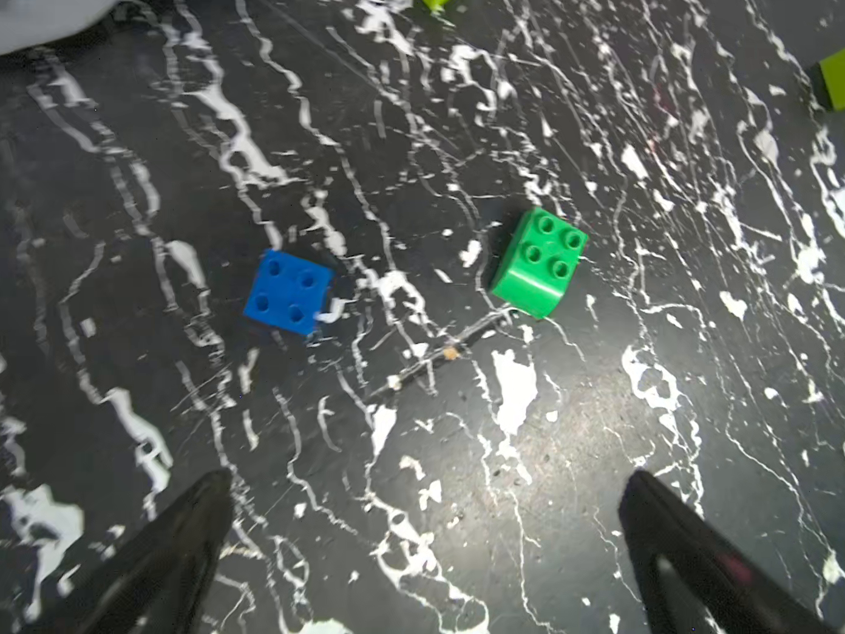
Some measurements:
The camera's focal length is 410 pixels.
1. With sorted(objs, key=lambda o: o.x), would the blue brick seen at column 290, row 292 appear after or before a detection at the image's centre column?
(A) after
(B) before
(B)
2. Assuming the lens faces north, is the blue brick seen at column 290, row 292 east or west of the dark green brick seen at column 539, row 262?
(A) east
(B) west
(B)
